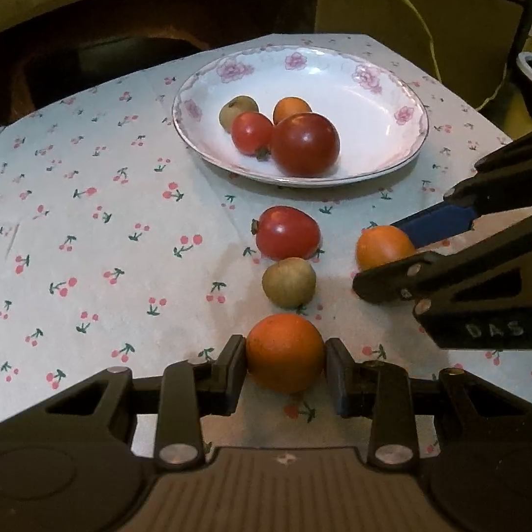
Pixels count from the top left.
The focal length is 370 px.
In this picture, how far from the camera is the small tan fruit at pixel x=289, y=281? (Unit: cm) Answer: 17.4 cm
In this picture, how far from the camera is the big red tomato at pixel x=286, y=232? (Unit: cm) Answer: 18.8 cm
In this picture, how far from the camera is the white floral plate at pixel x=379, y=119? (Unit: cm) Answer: 27.0 cm
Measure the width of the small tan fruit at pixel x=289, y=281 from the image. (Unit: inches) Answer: 1.0 in
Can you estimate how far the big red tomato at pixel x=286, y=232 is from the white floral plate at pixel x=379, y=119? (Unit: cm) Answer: 14.7 cm
